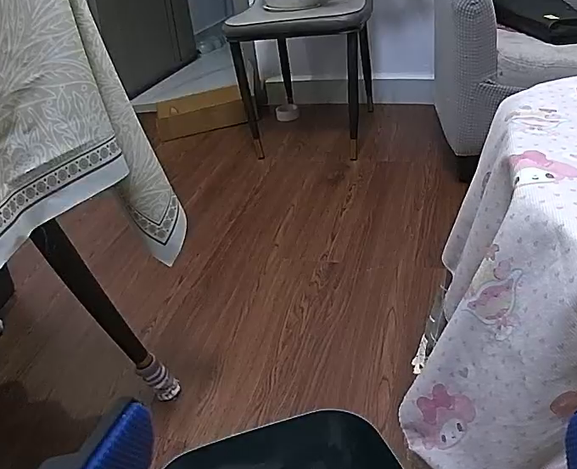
Is it the case that point (209, 194) lies farther from the camera than the wood floor seen at (293, 274)? (Y/N)
Y.
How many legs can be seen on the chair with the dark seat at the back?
Four legs
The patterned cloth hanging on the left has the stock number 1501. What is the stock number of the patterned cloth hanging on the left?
The stock number of the patterned cloth on the left is 1501.
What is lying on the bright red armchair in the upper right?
The armchair is light grey, not bright red, and a black item is lying on it.
Point (496, 455) — depth? No need to be exact. Reply in plain English.
The image puts point (496, 455) at a depth of 31 centimeters.
Could you tell me how far apart the wood floor seen at (293, 274) and point (264, 257) really are? No need to be exact. Reply in plain English.
Between the wood floor seen at (293, 274) and point (264, 257), the distance is 10 centimeters.
What distance separates point (264, 257) from the camera? No need to be exact. Reply in plain English.
Point (264, 257) has a depth from the camera of 117 centimeters.
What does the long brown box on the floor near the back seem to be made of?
Cardboard
